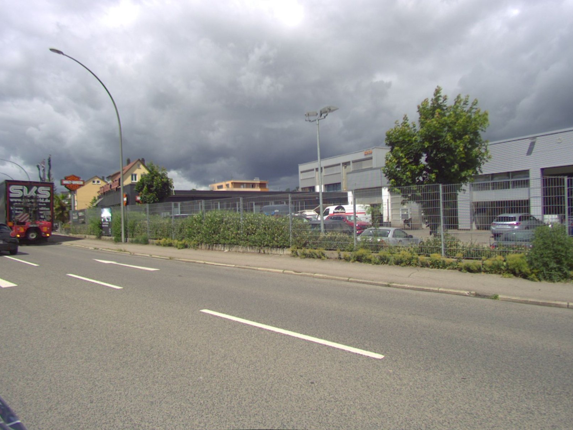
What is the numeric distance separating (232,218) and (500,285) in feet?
32.1

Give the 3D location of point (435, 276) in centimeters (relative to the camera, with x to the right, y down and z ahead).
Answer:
(342, 138, 843)

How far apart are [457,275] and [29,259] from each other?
48.1 feet

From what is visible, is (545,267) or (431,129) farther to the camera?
(431,129)

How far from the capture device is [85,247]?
1940 cm

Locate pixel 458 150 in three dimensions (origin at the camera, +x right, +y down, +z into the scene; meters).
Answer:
(5.03, -1.84, 10.78)

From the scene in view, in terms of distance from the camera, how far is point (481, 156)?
1124 cm

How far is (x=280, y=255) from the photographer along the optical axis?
1275 cm

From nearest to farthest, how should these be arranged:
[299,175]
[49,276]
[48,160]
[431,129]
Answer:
[49,276] → [431,129] → [48,160] → [299,175]

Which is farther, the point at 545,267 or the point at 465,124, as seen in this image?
the point at 465,124

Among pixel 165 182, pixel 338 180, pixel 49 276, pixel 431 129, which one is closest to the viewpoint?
pixel 49 276

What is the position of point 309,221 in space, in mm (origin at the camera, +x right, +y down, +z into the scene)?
(771, 204, 12163)

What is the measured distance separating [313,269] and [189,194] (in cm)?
3792

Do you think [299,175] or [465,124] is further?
[299,175]

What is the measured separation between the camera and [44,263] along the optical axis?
12.1m

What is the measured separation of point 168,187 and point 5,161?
30649 millimetres

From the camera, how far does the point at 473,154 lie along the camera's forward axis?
11144 mm

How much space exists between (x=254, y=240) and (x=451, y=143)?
289 inches

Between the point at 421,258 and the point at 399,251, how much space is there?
81 centimetres

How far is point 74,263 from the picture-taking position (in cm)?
1220

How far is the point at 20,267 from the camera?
36.4 ft

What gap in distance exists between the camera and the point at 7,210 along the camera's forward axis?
21.0 metres

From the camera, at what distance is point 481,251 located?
919cm
